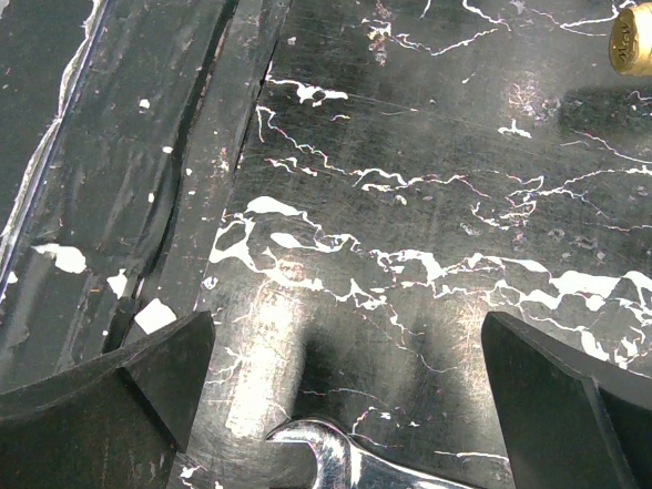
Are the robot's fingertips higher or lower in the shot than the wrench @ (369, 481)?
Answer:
higher
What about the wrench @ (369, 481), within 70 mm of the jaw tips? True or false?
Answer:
false
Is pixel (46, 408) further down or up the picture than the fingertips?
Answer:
down
